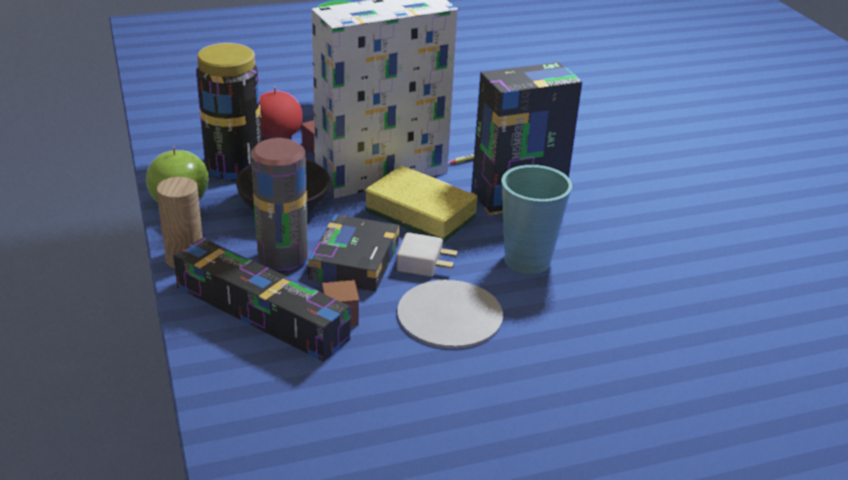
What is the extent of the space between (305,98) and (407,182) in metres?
0.310

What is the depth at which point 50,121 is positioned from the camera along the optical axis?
2.799 metres

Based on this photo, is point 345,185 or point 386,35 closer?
point 386,35

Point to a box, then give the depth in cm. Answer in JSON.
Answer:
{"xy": [382, 89], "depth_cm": 110.8}

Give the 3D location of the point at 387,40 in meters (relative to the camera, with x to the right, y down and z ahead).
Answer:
(-0.040, -0.218, 1.078)

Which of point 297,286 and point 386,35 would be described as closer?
point 297,286

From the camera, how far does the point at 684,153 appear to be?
1.285 m

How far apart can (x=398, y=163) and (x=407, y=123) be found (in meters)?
0.052

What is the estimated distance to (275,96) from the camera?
123.9cm

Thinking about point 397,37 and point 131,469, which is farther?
point 131,469

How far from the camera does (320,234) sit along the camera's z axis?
1.093m

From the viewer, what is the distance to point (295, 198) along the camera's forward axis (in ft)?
3.231

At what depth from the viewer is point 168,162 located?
109.0 centimetres

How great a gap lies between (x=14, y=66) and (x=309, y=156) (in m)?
2.217

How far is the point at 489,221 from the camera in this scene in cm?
113.0

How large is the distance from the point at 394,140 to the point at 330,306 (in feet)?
0.979

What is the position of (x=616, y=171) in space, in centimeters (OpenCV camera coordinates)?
(24.1, -8.6, 123.8)

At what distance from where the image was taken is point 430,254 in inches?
40.53

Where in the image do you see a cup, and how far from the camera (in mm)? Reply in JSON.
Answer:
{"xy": [533, 216], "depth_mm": 996}
